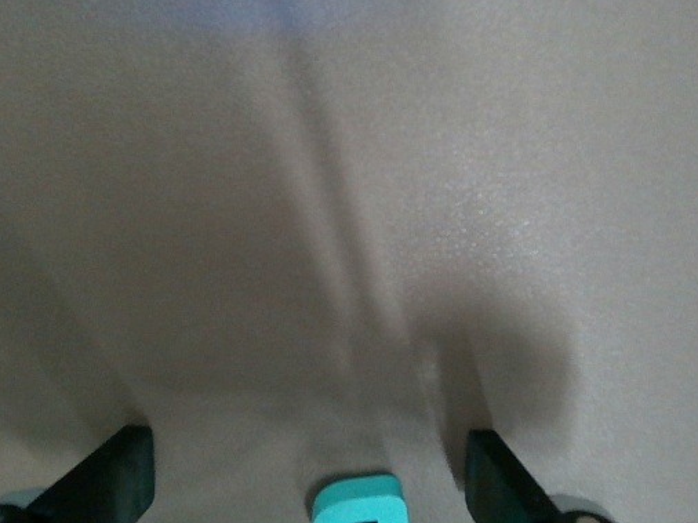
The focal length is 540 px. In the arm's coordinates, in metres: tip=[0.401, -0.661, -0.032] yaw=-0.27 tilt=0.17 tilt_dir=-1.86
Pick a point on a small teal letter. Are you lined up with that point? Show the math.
Small teal letter: pixel (359, 515)
Where the gripper would land: (312, 448)
Offset right in the picture ~ 0.014 m
Offset up in the picture ~ 0.003 m
Picture right, in the arm's axes = (cos(yaw), sin(yaw)) = (cos(-0.27), sin(-0.27)) = (0.964, -0.267)
Picture up, in the arm's axes = (-sin(yaw), cos(yaw)) = (0.267, 0.964)
Move = offset right * picture right + offset up * picture up = 0.014 * (0.964, -0.267) + 0.003 * (0.267, 0.964) = (0.014, -0.001) m
Goal = tip + move = (0.401, -0.661) + (0.014, -0.001) = (0.415, -0.662) m
Distance to move = sqrt(0.014**2 + (-0.001)**2) = 0.014 m
Lined up (within 0.02 m)? 0.014 < 0.02, so yes
